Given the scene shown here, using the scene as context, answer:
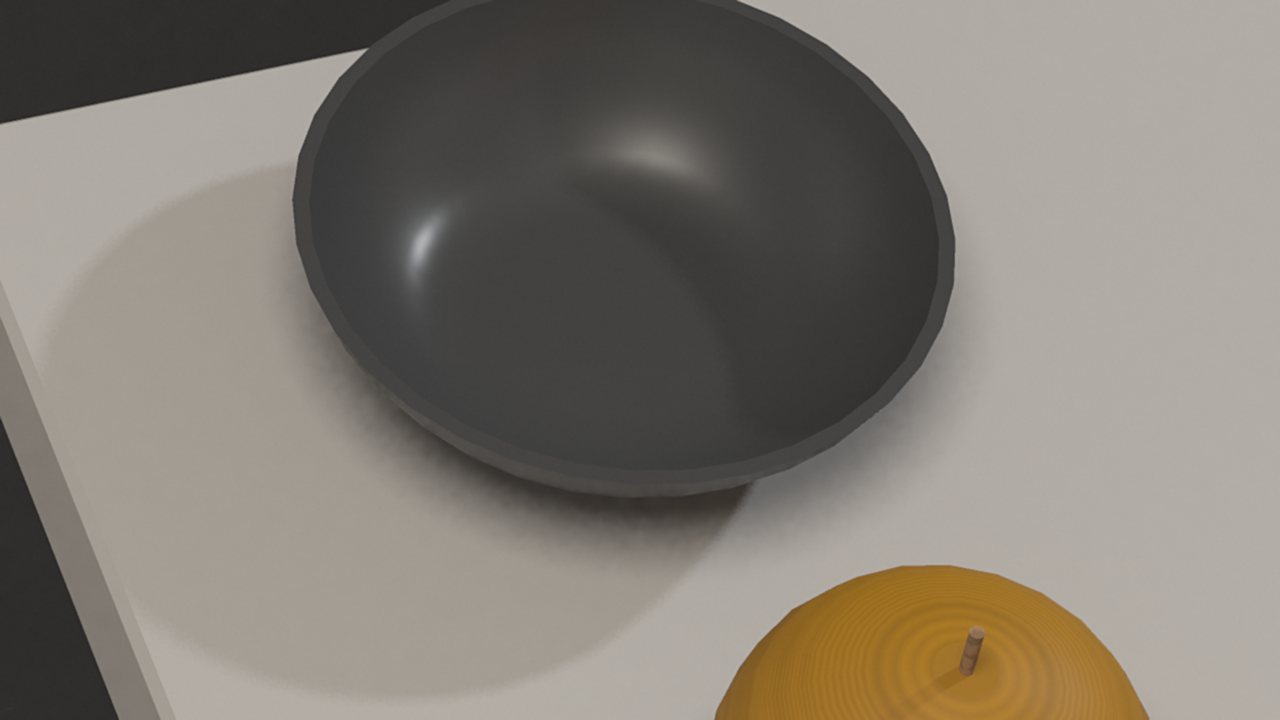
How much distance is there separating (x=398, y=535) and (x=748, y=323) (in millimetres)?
81

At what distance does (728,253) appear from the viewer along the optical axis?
992 mm

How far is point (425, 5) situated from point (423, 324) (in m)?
0.24

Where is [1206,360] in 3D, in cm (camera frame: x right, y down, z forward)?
(10.5, 0.0, 99.5)

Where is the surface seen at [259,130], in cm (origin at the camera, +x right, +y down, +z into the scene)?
(-7.1, -4.3, 100.2)

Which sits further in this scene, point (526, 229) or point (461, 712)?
point (526, 229)

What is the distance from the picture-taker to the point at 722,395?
970 millimetres

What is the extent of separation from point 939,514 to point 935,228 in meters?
0.05

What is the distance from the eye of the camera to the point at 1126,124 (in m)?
1.03

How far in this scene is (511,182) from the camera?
0.99m

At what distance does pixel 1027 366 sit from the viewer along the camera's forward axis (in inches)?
38.92

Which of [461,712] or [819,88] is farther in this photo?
[819,88]

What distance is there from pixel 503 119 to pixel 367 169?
0.03m

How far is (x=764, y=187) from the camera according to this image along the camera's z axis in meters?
0.99

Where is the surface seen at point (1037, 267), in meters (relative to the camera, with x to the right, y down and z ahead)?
(0.074, -0.017, 1.004)

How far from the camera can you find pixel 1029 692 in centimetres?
85.6

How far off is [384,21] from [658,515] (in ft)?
0.89

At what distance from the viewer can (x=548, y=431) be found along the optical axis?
96.0cm

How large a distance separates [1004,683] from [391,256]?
17.2cm

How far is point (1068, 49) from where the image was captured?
3.413 ft
